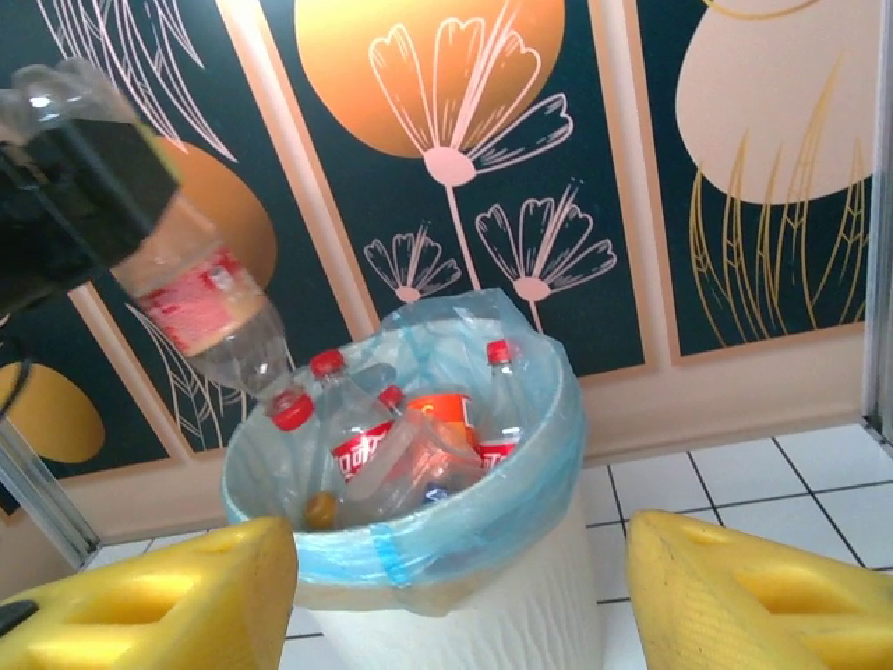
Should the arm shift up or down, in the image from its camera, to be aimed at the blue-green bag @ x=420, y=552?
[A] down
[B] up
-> A
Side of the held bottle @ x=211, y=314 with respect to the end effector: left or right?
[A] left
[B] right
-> A
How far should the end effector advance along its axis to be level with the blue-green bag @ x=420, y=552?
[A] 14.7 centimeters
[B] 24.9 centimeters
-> A
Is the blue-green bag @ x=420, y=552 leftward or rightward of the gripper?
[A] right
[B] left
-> B
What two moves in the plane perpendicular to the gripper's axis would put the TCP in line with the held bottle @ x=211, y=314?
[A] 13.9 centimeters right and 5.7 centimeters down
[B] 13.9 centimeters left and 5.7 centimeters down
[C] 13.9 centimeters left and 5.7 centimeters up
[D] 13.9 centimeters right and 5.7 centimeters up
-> B
